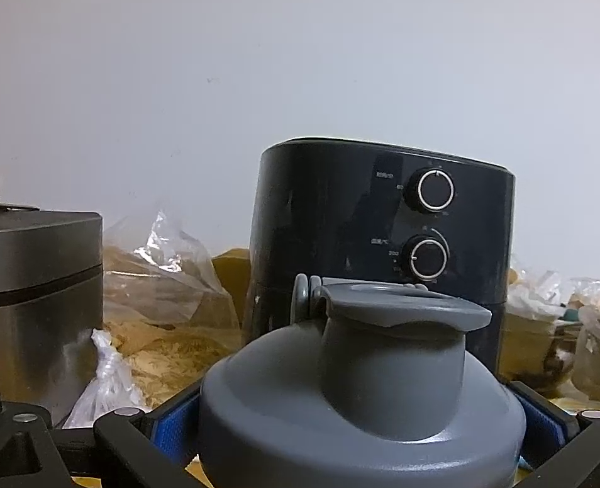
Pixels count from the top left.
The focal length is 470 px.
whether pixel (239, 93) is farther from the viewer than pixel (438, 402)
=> yes
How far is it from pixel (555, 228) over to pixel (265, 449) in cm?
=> 101.3
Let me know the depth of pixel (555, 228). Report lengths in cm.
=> 92.7
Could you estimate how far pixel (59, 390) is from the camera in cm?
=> 36.3
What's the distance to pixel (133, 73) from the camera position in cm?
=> 76.4
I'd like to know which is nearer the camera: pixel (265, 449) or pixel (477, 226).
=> pixel (265, 449)
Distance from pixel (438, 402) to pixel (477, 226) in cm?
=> 34.7
